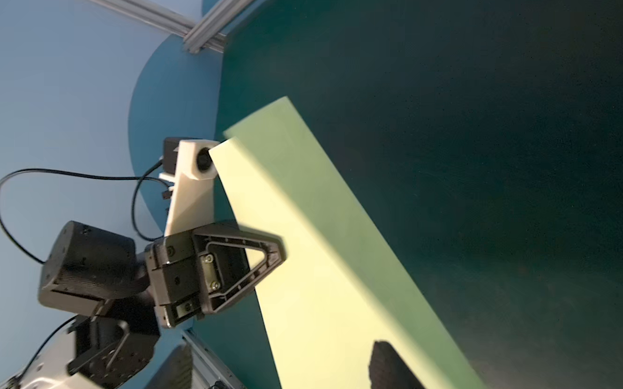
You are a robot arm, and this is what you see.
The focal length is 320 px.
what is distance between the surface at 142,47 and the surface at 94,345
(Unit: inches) 26.0 in
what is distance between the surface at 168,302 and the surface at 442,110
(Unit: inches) 12.4 in
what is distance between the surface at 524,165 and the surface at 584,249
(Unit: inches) 2.8 in
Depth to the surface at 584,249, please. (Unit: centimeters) 26.3 cm
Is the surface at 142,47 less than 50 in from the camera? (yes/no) yes
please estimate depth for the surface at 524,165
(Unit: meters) 0.294 m
